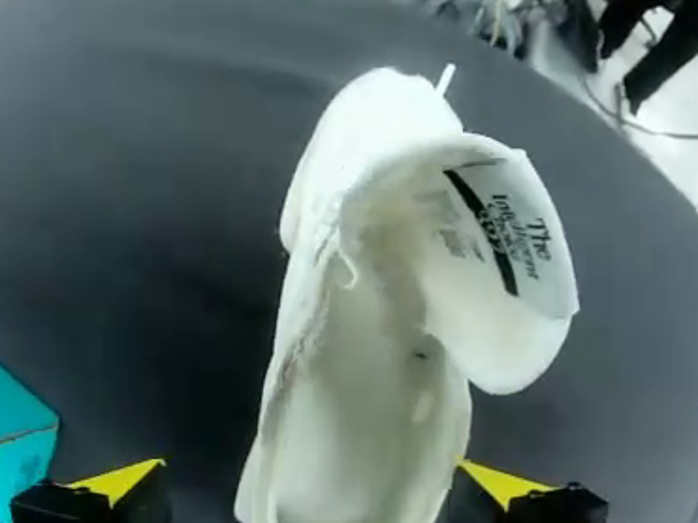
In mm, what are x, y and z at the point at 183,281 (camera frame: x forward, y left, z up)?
(220, 97, -10)

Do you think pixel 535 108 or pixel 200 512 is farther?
pixel 535 108

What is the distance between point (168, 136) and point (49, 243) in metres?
0.11

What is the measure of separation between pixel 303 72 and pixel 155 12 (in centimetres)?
15.1

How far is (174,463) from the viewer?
0.20 m

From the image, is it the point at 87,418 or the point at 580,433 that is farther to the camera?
the point at 580,433

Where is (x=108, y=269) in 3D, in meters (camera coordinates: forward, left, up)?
(0.215, 0.149, -0.001)

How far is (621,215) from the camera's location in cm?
27.1

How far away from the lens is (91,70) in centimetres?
24.3

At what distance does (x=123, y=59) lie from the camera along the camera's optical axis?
24.7 centimetres

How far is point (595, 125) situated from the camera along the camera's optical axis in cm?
28.8

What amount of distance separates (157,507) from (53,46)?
0.38m

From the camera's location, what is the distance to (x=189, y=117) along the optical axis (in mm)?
241

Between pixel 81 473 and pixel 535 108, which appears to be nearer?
pixel 81 473

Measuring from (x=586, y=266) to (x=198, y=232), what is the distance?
0.27m

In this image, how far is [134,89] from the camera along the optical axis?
0.24 meters

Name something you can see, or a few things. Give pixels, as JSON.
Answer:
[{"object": "shoe", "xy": [369, 422]}, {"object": "tongue", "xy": [501, 236]}]

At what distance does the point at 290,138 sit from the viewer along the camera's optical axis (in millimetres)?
246
